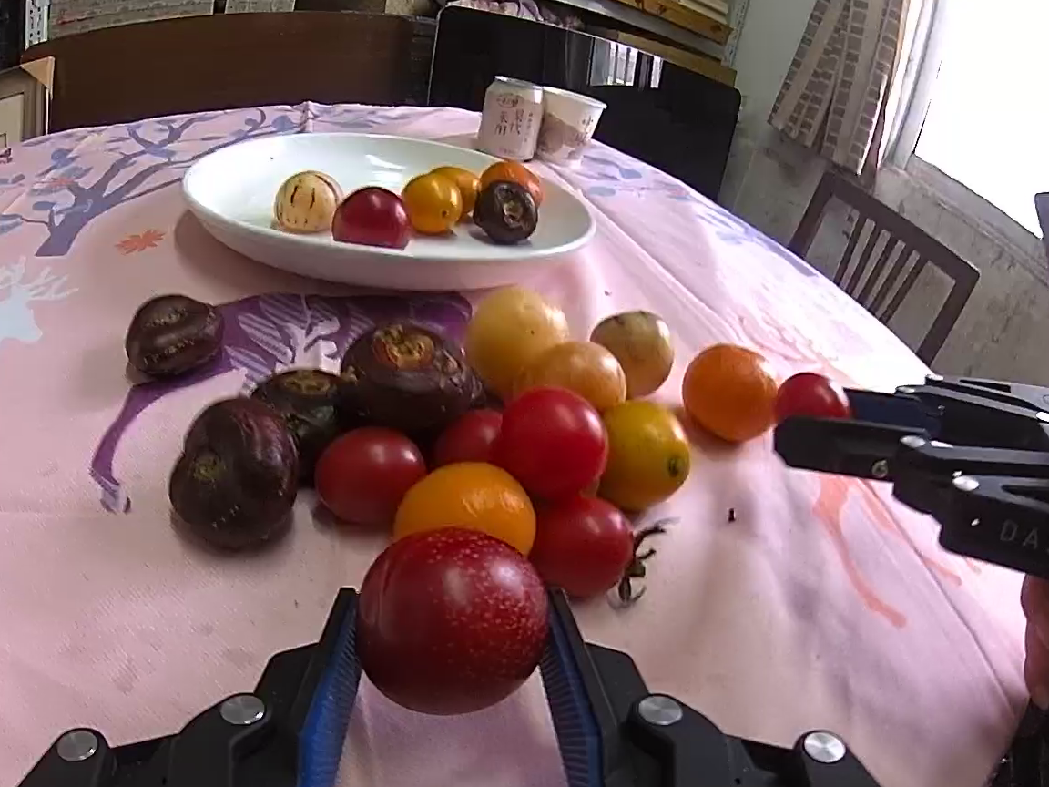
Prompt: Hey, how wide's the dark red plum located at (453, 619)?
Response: 3.6 centimeters

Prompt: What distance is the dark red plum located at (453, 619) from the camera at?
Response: 9.5 centimeters

